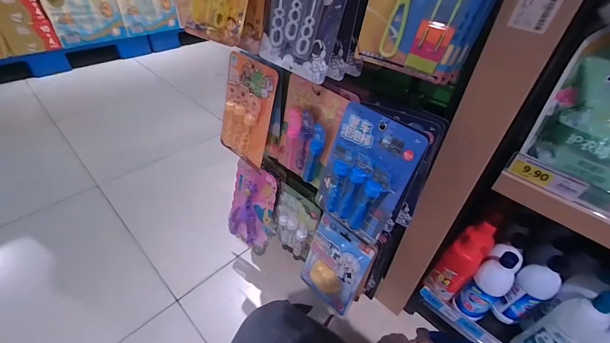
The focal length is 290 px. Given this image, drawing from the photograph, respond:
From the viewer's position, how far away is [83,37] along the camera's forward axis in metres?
1.743

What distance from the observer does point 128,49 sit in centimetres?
197.3

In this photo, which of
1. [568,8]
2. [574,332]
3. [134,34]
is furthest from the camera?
[134,34]

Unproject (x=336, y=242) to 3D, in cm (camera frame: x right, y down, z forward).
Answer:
(6.8, 15.2, 62.6)

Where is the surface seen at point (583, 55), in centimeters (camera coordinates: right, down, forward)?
(39.2, -16.4, 41.0)

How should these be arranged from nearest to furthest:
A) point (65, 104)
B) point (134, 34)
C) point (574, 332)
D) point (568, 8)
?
1. point (568, 8)
2. point (574, 332)
3. point (65, 104)
4. point (134, 34)

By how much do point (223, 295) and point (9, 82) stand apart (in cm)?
183.2

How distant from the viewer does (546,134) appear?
1.512 ft

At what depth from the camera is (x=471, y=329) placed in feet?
2.139

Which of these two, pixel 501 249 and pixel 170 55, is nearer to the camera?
pixel 501 249

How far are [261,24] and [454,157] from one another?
1.283 feet

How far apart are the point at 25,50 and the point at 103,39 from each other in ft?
1.269

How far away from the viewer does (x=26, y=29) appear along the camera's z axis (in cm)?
157.1

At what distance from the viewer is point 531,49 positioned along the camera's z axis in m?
0.349

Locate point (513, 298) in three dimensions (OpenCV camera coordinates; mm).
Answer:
(453, 276, 633)

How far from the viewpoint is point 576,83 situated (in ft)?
1.371

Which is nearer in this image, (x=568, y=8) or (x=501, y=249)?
(x=568, y=8)

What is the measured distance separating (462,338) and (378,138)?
1.815 feet

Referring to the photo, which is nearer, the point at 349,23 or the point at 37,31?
the point at 349,23

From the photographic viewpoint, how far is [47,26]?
161.4cm

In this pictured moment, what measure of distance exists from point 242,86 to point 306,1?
0.266 metres

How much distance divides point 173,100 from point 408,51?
149.6 cm

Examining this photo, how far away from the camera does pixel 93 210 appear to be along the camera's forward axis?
1.008m
